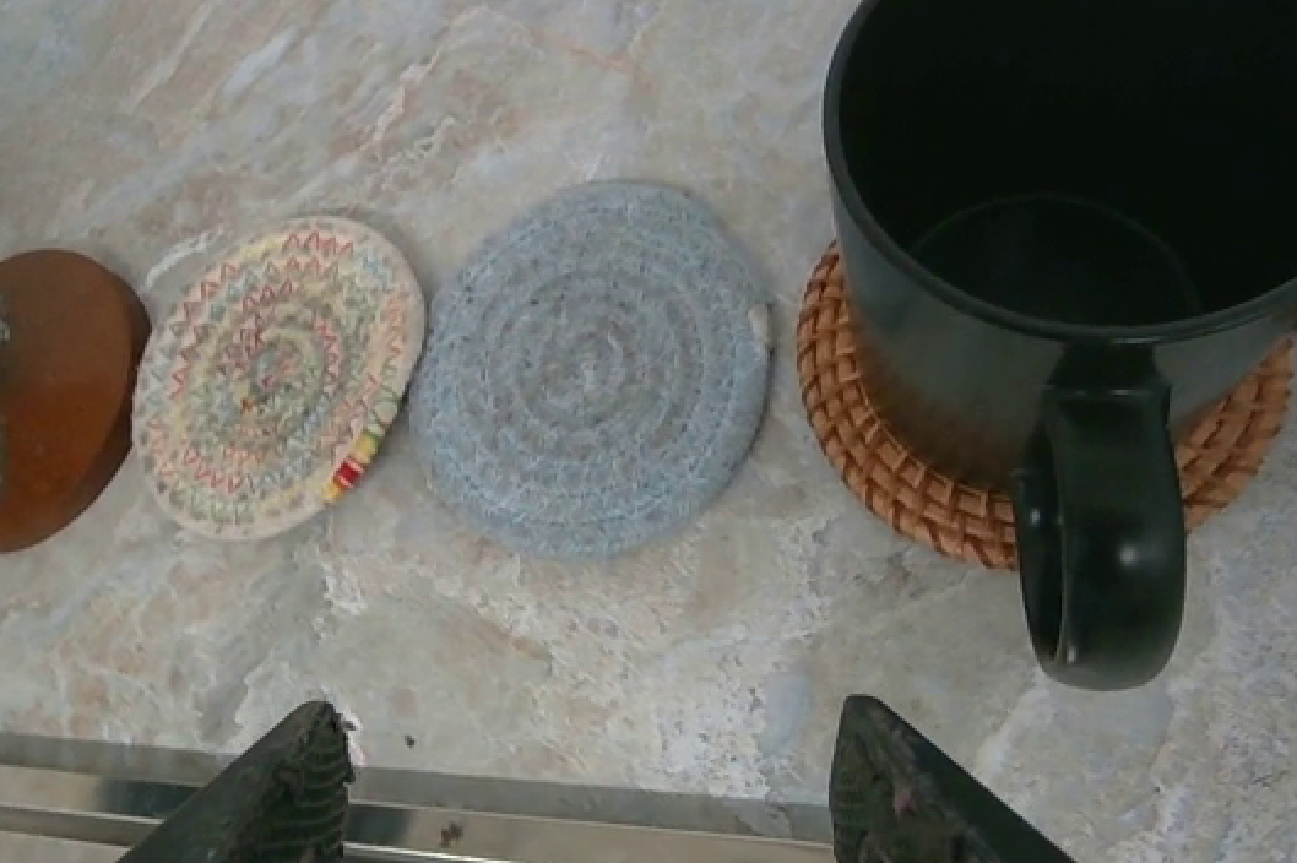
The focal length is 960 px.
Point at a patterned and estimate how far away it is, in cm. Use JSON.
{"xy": [278, 376], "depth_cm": 29.6}
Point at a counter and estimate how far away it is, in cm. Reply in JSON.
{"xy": [511, 8], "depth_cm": 32.4}
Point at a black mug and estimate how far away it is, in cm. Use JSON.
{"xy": [1099, 180], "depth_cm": 21.5}
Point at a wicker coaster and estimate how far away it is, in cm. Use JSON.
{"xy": [878, 474], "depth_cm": 22.8}
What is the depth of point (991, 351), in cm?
14.4
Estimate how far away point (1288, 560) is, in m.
0.201
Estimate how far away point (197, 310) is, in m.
0.315
